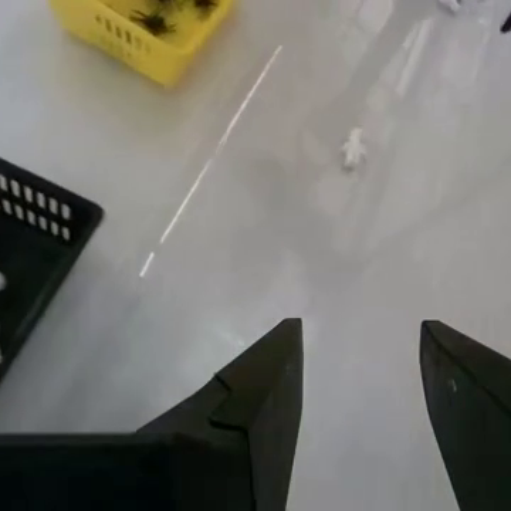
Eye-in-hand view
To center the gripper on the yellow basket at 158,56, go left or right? left
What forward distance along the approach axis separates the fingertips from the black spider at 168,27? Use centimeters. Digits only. 29.9
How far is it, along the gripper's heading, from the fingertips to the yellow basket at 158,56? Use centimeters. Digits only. 23.9
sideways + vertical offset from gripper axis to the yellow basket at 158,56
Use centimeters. 12.2 left / 7.9 up
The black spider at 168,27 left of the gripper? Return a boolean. True
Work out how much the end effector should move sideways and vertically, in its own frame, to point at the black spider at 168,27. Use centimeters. 13.1 left / 10.4 up
